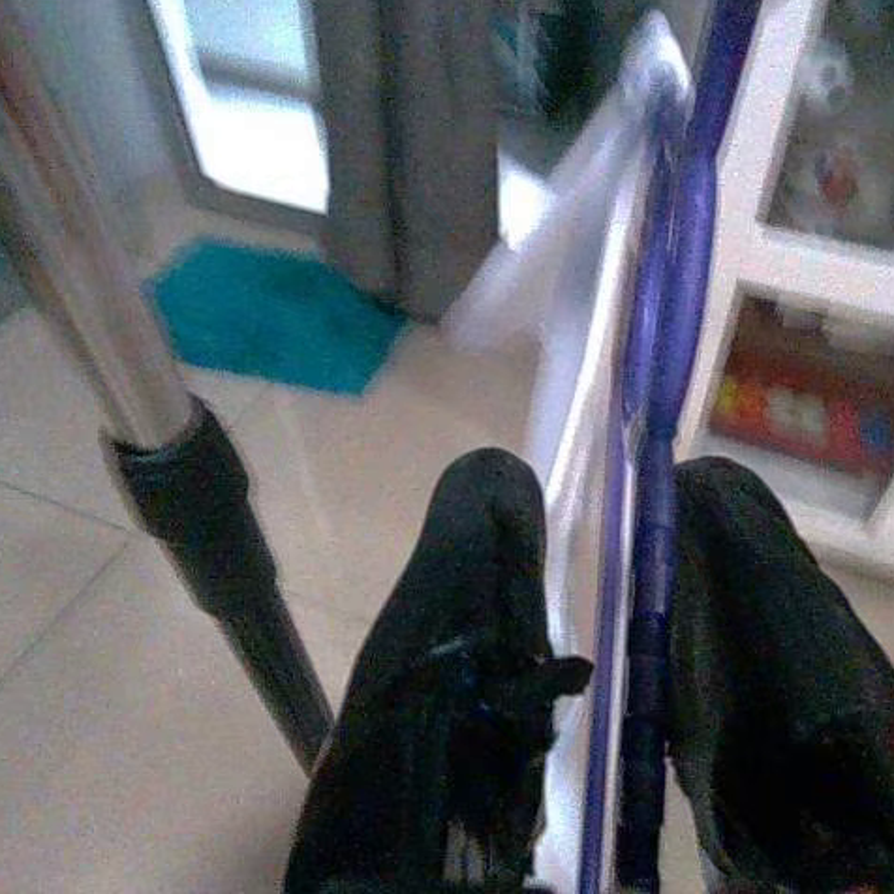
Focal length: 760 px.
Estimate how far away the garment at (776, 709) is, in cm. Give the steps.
True span ≈ 2.0 cm
Opposite edges: (672, 760), (883, 657)
Apparent span = sqrt((883 - 672)^2 + (760 - 657)^2) = 235 px
Distance = focal length * true span / apparent span = 760 * 2.0 / 235 = 6.5 cm
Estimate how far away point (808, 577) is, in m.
0.07
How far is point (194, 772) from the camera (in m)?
0.78
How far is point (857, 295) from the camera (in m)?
0.66
